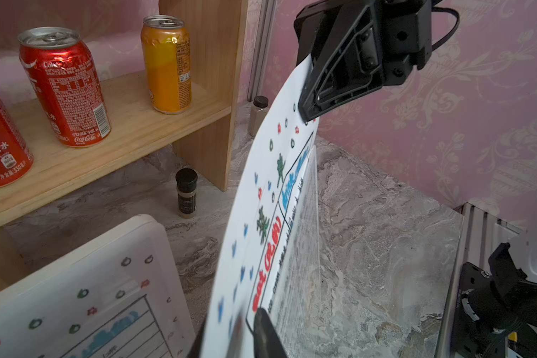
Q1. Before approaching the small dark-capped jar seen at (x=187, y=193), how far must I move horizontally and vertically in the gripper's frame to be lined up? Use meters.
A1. Aligning the claw with the small dark-capped jar seen at (x=187, y=193) in the end effector's frame takes 0.096 meters to the left and 0.134 meters down.

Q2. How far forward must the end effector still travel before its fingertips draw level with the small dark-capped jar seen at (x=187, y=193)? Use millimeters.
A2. 342 millimeters from the fingertips.

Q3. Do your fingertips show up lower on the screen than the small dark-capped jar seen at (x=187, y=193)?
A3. Yes.

